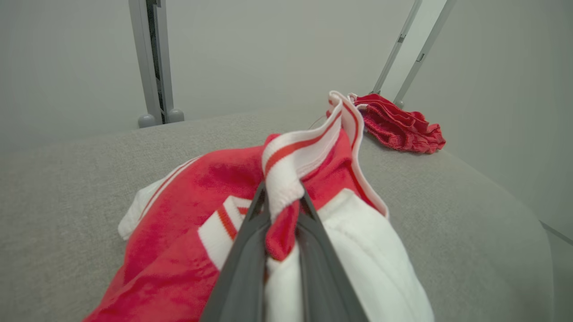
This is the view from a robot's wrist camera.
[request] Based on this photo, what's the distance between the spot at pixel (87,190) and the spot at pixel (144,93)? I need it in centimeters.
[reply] 38
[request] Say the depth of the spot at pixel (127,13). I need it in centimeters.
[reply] 39
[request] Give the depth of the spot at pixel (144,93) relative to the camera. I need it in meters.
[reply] 0.49
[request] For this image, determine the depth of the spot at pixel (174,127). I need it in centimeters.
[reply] 30
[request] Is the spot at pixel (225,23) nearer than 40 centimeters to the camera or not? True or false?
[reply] false
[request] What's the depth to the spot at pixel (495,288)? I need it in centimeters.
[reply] 21
